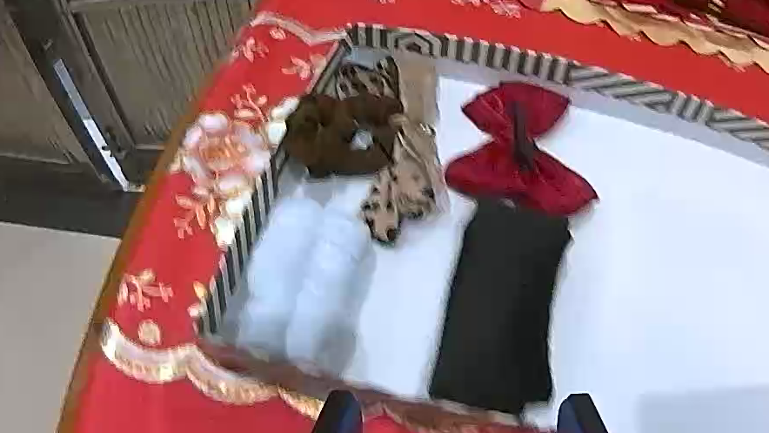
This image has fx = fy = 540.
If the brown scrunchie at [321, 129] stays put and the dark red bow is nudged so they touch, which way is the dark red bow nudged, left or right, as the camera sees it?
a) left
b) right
a
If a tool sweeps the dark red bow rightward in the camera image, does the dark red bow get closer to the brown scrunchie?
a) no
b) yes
a
